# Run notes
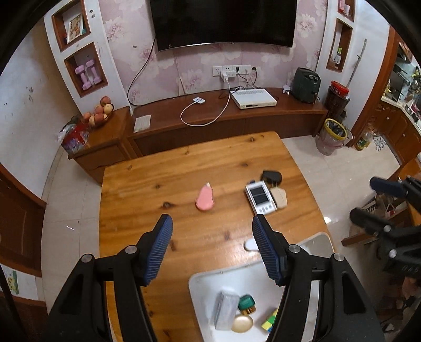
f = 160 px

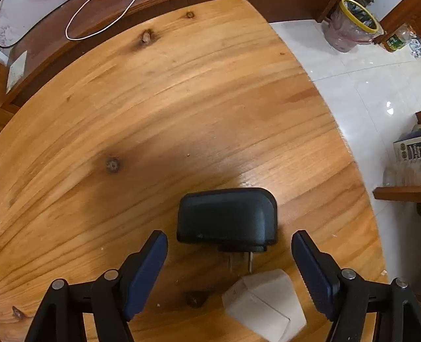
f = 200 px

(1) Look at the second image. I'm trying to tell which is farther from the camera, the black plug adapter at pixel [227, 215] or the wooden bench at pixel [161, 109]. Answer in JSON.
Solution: {"estimate": "wooden bench"}
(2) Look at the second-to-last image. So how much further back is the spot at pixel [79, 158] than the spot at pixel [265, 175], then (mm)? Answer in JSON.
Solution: {"estimate_mm": 431}
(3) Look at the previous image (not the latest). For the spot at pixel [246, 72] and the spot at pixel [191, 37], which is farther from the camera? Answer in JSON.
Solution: {"estimate": "spot at pixel [246, 72]"}
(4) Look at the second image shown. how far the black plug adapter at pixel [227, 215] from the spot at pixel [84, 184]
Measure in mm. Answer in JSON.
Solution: {"estimate_mm": 106}
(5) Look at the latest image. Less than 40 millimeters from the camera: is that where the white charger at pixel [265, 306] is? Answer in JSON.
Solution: {"estimate": false}
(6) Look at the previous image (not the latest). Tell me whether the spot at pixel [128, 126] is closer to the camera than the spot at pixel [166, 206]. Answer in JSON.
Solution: {"estimate": false}
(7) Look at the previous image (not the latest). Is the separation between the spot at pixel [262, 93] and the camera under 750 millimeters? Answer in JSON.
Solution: {"estimate": false}
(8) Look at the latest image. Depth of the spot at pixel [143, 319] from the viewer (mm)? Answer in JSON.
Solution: {"estimate_mm": 118}
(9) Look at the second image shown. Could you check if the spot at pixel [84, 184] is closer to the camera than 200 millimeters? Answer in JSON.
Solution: {"estimate": true}
